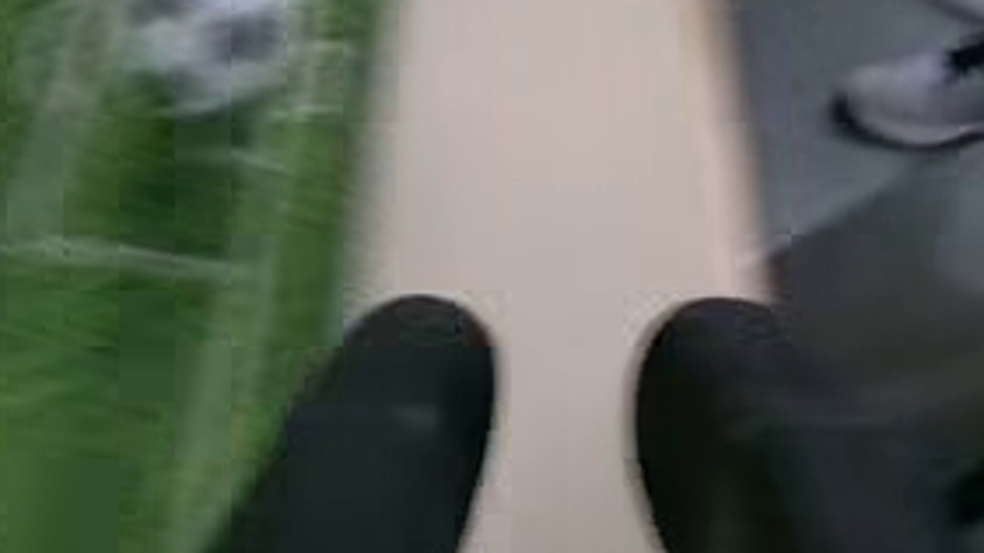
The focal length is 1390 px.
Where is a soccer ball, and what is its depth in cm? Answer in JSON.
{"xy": [211, 26], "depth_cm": 19.9}
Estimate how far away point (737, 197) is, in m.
0.201
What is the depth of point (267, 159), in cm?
19.2
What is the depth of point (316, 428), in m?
0.080
